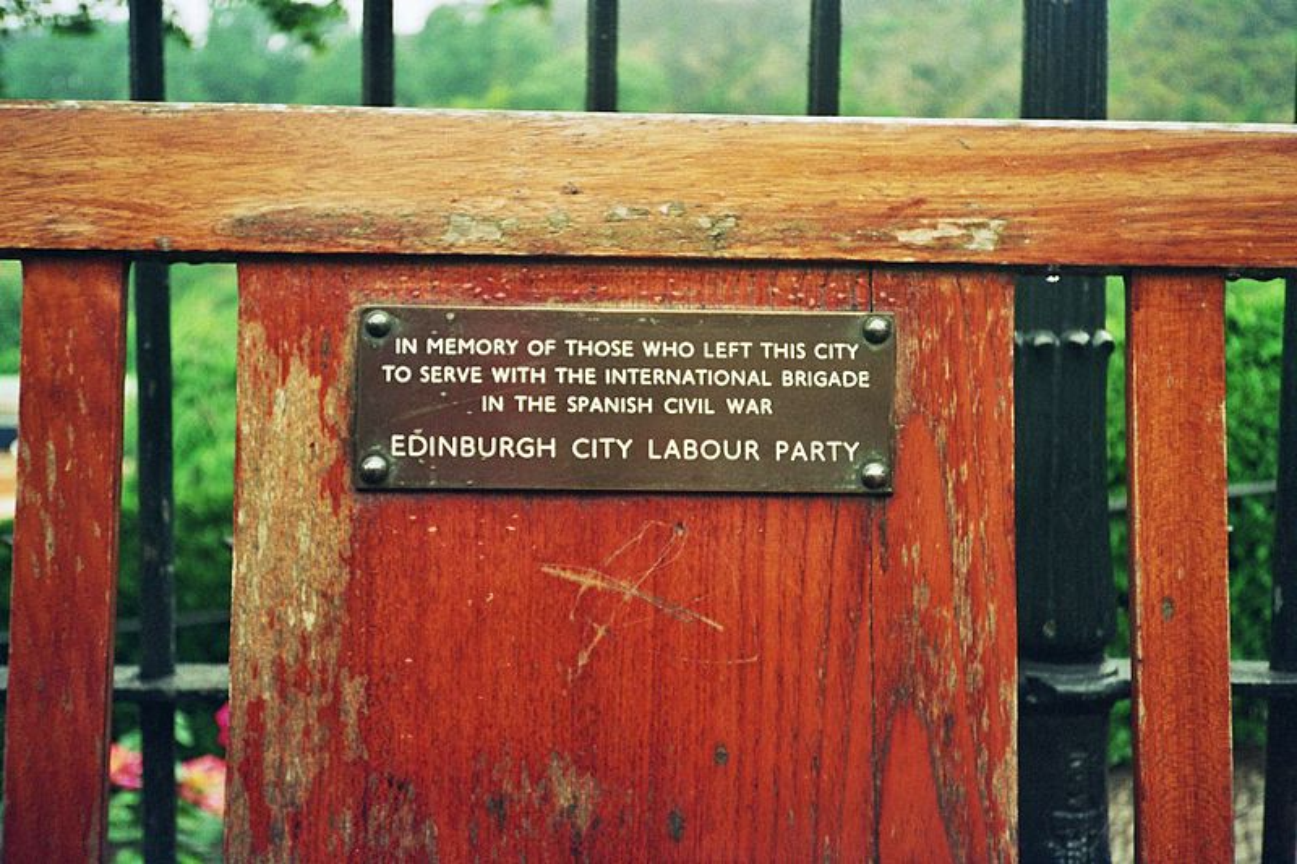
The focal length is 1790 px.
Is the breadth of the wooden plank located at (577,624) smaller than 50 centimetres?
Yes.
What would a ruler say the brass memorial plaque is, lengthwise?
20.8 centimetres.
What is the distance between the camera and the wooden plank located at (577,624)?
70.9 centimetres.
